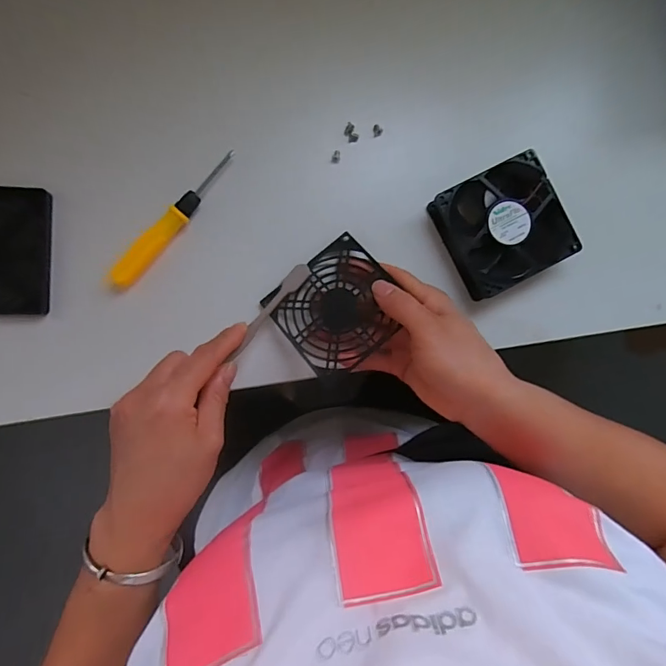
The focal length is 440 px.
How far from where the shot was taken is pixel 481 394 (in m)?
0.292

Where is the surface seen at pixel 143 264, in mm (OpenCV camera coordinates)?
(-148, -53, 342)

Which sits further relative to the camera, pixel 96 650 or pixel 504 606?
pixel 96 650

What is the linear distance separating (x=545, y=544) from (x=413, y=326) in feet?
0.488

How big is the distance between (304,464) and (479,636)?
0.246 meters

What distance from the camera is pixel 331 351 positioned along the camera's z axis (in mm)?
334

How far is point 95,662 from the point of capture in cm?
27.7

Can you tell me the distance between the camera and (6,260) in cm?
34.1

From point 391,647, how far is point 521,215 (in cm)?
30.7

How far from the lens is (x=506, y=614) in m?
0.204

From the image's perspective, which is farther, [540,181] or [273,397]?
[273,397]

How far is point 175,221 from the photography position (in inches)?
13.35

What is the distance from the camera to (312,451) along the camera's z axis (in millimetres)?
442

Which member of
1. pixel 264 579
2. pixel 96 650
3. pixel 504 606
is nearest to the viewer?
pixel 504 606

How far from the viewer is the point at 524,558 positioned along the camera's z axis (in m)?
0.226

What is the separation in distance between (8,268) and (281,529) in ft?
0.950

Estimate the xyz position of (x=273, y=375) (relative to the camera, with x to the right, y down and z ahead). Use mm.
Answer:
(-48, 35, 356)

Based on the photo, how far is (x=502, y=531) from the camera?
236 mm

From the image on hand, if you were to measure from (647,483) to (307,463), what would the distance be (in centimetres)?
27.1

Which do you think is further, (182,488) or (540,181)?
(540,181)

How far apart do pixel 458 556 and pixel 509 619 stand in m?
0.036

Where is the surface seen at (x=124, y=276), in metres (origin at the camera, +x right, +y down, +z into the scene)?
(-0.161, -0.043, 0.338)

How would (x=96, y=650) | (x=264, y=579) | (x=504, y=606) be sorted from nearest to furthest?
(x=504, y=606), (x=264, y=579), (x=96, y=650)
